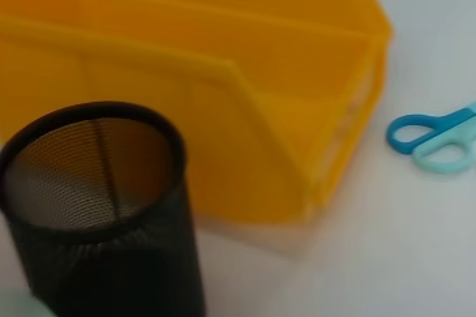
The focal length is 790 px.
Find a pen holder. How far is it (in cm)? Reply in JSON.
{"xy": [106, 249], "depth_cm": 30.4}
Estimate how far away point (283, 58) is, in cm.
48.2
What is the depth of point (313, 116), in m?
0.487
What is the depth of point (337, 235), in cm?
41.5
